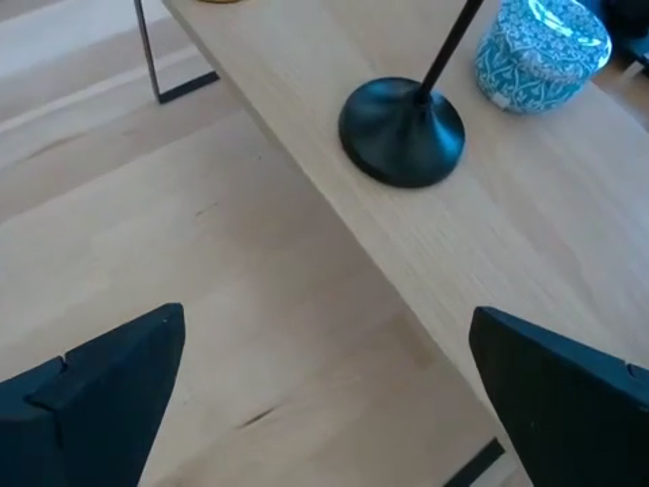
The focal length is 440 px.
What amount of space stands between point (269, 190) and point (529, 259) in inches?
8.81

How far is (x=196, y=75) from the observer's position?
1.374 ft

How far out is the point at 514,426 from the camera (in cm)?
9.2

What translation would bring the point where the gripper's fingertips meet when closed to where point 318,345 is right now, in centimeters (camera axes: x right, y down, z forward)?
(-0.6, 5.9, 23.0)

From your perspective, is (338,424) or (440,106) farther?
(338,424)

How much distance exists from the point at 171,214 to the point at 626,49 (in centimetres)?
53.7

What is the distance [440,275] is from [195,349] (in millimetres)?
196

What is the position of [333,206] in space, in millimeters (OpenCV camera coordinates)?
(4, -19, 221)

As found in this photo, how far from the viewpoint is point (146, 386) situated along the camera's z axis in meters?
0.082

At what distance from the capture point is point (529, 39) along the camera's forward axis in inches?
9.20

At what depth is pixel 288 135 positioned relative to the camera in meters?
0.234

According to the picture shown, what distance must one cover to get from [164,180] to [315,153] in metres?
0.193

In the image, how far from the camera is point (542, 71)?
0.232 metres

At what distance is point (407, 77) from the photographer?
0.865 ft

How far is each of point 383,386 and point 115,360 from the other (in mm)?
292

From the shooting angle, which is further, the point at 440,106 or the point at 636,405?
the point at 440,106

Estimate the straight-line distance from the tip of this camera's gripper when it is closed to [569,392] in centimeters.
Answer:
5.3

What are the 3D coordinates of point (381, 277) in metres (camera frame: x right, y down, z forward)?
(0.027, 0.017, 0.214)

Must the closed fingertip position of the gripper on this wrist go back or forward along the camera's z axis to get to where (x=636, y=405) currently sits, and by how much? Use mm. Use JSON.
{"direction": "back", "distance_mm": 44}

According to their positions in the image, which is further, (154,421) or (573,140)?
(573,140)

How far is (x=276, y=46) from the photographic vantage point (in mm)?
256

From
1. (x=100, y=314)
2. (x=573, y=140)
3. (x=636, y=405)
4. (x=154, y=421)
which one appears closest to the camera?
(x=636, y=405)

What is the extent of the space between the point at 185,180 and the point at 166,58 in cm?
14.0

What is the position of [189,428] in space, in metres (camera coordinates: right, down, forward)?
(-0.095, 0.131, 0.300)

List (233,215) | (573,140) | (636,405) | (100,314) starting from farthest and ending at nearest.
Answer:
(233,215)
(100,314)
(573,140)
(636,405)

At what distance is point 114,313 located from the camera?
320 millimetres

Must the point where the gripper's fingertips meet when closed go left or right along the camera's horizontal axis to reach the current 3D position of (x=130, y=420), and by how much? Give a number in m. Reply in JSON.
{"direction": "left", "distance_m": 0.035}
